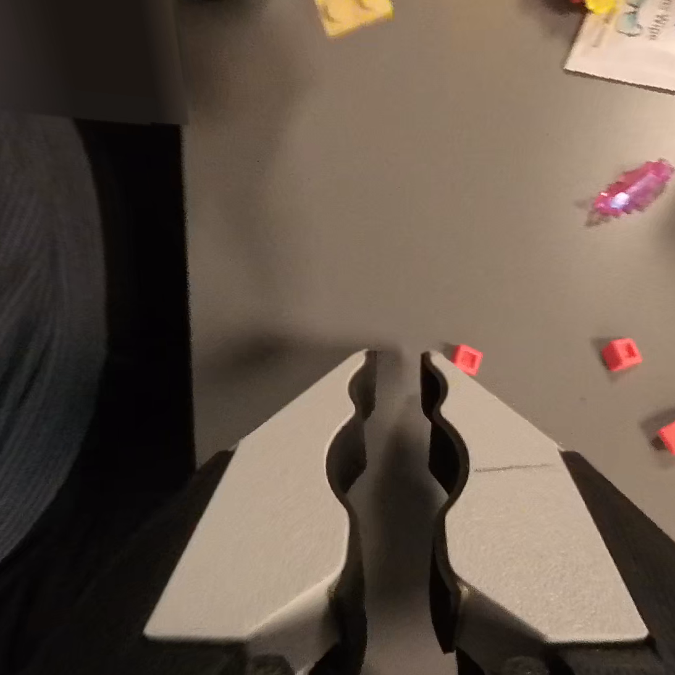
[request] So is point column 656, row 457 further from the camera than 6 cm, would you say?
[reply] yes
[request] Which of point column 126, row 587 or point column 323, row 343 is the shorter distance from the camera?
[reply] point column 126, row 587
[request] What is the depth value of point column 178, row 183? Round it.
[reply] approx. 31 cm
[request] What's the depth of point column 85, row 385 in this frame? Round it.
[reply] approx. 26 cm
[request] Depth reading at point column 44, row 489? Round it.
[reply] approx. 25 cm
